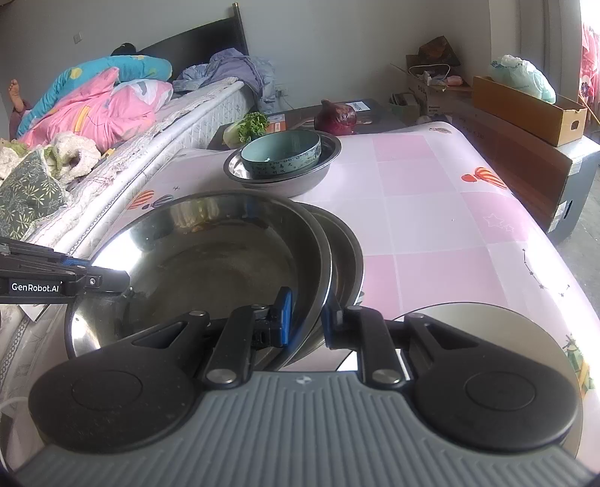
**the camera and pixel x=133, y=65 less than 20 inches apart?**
no

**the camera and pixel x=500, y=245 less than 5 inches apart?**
no

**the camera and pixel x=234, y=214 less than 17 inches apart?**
yes

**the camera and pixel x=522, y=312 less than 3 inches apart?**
no

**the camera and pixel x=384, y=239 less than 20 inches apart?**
yes

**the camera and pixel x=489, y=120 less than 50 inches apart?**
yes

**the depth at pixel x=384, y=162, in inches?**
~16.5 inches

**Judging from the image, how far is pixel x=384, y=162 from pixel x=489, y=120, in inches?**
~27.2 inches

